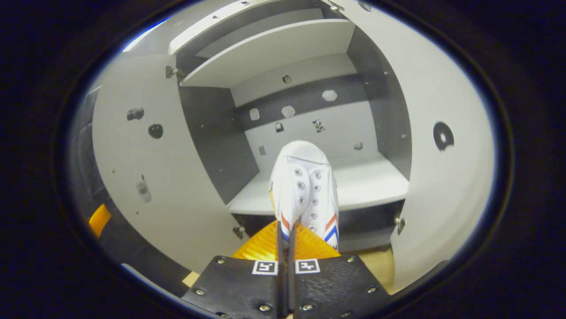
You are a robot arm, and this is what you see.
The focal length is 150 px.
Let me know the depth of the cabinet located at (309, 110).
approx. 429 millimeters
Distance between the cabinet located at (309, 110) and the spot at pixel (247, 67) please
approx. 280 millimeters
How far is the spot at pixel (224, 186) from where the picture was taken?
approx. 421 millimeters
What's the 3D distance the spot at pixel (375, 73) to the spot at pixel (224, 186)?
approx. 571 millimeters
Order the spot at pixel (225, 102) and the spot at pixel (315, 94) by distance to the camera: which is closest?
the spot at pixel (315, 94)
Checking: how far is the spot at pixel (208, 229) from my camera right now?
approx. 316 millimeters
depth of the spot at pixel (375, 73)
approx. 242 millimeters
At what distance from the camera does the spot at pixel (179, 108) appear?
approx. 293 millimeters
